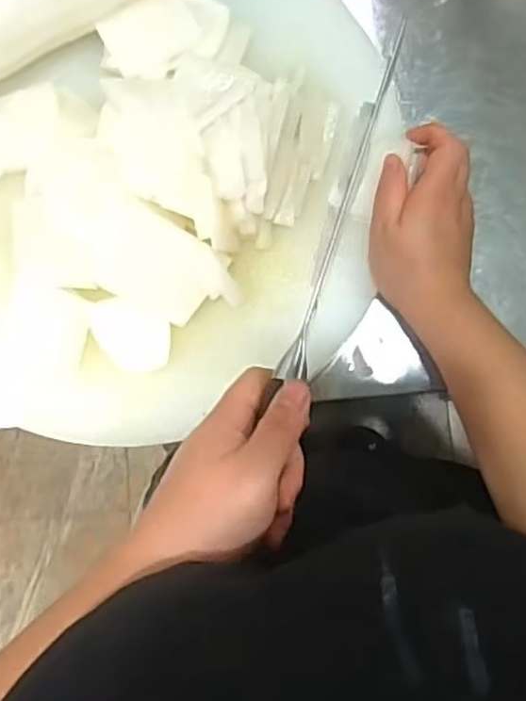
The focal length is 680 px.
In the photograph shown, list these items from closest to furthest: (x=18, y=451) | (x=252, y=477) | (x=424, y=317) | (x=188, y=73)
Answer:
(x=252, y=477) < (x=424, y=317) < (x=188, y=73) < (x=18, y=451)

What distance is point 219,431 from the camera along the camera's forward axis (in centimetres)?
33.3

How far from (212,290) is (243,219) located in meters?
0.051

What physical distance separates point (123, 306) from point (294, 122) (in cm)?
16.4

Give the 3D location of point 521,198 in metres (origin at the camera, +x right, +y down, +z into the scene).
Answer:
(0.188, -0.111, 0.471)

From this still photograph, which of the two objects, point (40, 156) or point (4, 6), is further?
point (40, 156)

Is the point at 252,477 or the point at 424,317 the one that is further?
the point at 424,317

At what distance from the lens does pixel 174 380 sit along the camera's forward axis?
18.24 inches

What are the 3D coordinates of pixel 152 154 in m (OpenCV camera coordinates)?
(-0.068, -0.124, 0.434)

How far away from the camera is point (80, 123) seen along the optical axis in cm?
47.2

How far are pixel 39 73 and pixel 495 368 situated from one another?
365 mm

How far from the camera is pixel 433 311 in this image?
0.404 m

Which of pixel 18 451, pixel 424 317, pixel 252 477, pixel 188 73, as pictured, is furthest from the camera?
pixel 18 451

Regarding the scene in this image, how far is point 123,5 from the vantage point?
1.510 ft

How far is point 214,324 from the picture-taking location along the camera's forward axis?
1.500 feet

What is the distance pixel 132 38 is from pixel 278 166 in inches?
5.21

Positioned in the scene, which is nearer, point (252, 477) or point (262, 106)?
point (252, 477)

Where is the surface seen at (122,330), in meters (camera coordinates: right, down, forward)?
(-0.089, -0.014, 0.454)

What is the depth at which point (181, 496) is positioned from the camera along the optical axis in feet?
1.039

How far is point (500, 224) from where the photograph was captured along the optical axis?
1.536ft

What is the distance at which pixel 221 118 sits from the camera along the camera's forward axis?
0.438 m

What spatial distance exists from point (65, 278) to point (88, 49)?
0.160m

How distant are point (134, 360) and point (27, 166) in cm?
15.3
